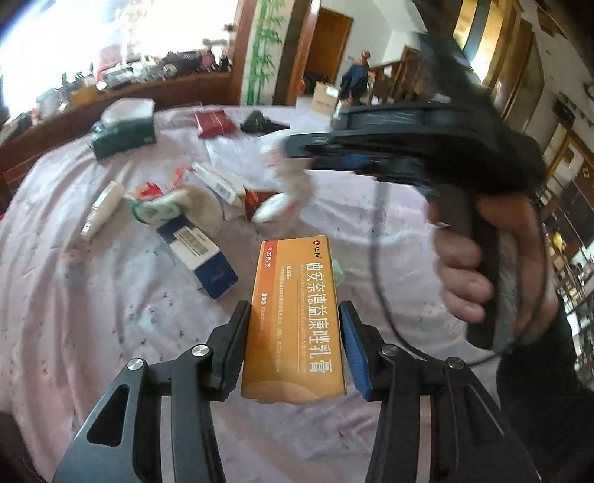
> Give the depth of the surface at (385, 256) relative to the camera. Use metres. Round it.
0.29 m
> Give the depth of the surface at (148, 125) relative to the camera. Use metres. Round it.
0.34 m
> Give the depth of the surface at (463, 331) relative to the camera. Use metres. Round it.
0.22 m
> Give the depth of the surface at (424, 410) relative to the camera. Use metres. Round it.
0.13 m
